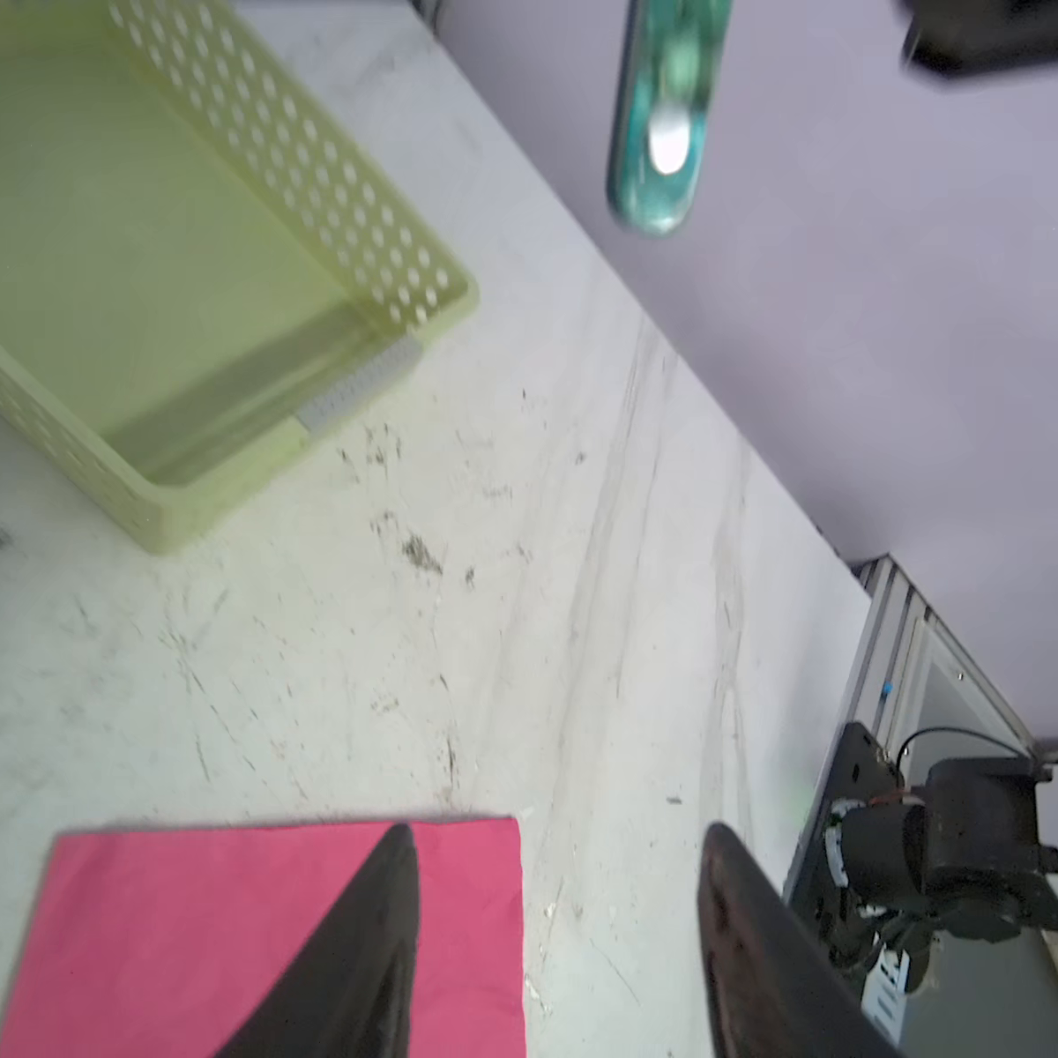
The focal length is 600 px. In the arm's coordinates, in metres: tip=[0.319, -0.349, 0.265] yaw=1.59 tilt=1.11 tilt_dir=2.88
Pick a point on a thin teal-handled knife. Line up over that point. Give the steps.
Thin teal-handled knife: at (672, 53)
Spot straight below the gripper: (302, 911)
Gap right in the image ≈ -0.021 m (as if seen from straight overhead; perspective puts the point's pixel right of the landing spot)
Gap up in the image ≈ 0.084 m
Image right, in the arm's axes = (cos(yaw), sin(yaw)) = (cos(1.59), sin(1.59)) = (-0.019, 1.000)
Image up, in the arm's axes = (-sin(yaw), cos(yaw)) = (-1.000, -0.019)
Move = gap right × image right + gap up × image up = -0.021 × (-0.019, 1.000) + 0.084 × (-1.000, -0.019) = (-0.084, -0.023) m
New position = tip + move = (0.319, -0.349) + (-0.084, -0.023) = (0.235, -0.372) m
Distance to move = √((-0.084)² + (-0.023)²) = 0.087 m
Lined up before moving (within 0.02 m)? 0.087 ≥ 0.02, so no
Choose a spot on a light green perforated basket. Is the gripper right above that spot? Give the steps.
Light green perforated basket: at (78, 178)
Spot straight below the gripper: (302, 911)
Gap right in the image ≈ -0.193 m
Gap up in the image ≈ 0.318 m
Image right, in the arm's axes = (cos(yaw), sin(yaw)) = (cos(1.59), sin(1.59)) = (-0.019, 1.000)
Image up, in the arm's axes = (-sin(yaw), cos(yaw)) = (-1.000, -0.019)
Move = gap right × image right + gap up × image up = -0.193 × (-0.019, 1.000) + 0.318 × (-1.000, -0.019) = (-0.314, -0.199) m
New position = tip + move = (0.319, -0.349) + (-0.314, -0.199) = (0.005, -0.548) m
Distance to move = √((-0.314)² + (-0.199)²) = 0.372 m
Lined up (within 0.02 m)? 0.372 ≥ 0.02, so no
